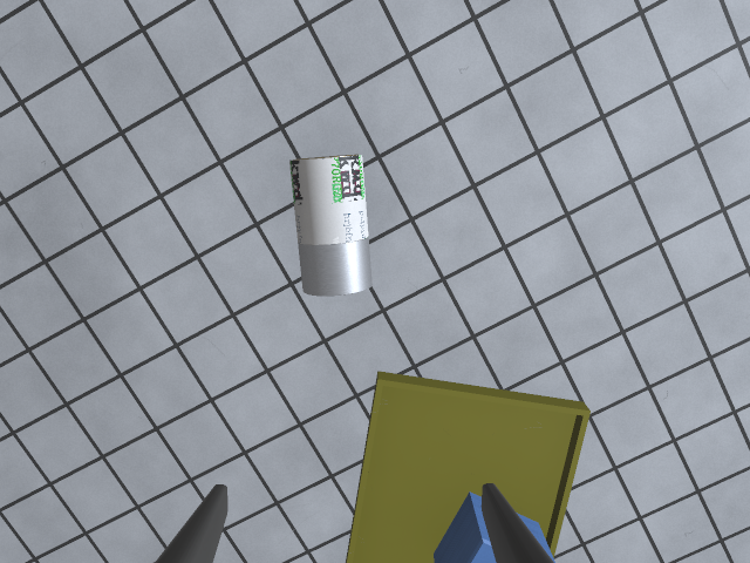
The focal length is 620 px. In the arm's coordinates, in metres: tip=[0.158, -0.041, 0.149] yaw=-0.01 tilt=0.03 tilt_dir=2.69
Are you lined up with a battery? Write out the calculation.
Battery: at (332, 224)
Spot straight below the gripper: (364, 340)
Offset right in the image ≈ -0.014 m
Offset up in the image ≈ 0.064 m
Image right, in the arm's axes = (cos(yaw), sin(yaw)) = (cos(-0.01), sin(-0.01)) = (1.000, -0.010)
Image up, in the arm's axes = (-sin(yaw), cos(yaw)) = (0.010, 1.000)
Move = offset right × image right + offset up × image up = -0.014 × (1.000, -0.010) + 0.064 × (0.010, 1.000) = (-0.013, 0.064) m
Target = tip + move = (0.158, -0.041) + (-0.013, 0.064) = (0.145, 0.023) m
Distance to move = √((-0.013)² + 0.064²) = 0.065 m
Lined up (within 0.02 m)? 0.065 ≥ 0.02, so no
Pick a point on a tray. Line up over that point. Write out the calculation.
Tray: at (454, 458)
Spot straight below the gripper: (364, 340)
Offset right in the image ≈ 0.048 m
Offset up in the image ≈ -0.064 m
Image right, in the arm's axes = (cos(yaw), sin(yaw)) = (cos(-0.01), sin(-0.01)) = (1.000, -0.010)
Image up, in the arm's axes = (-sin(yaw), cos(yaw)) = (0.010, 1.000)
Move = offset right × image right + offset up × image up = 0.048 × (1.000, -0.010) + (-0.064) × (0.010, 1.000) = (0.047, -0.064) m
Target = tip + move = (0.158, -0.041) + (0.047, -0.064) = (0.205, -0.105) m
Distance to move = √(0.047² + (-0.064)²) = 0.079 m
Lined up already (within 0.02 m)? 0.079 ≥ 0.02, so no
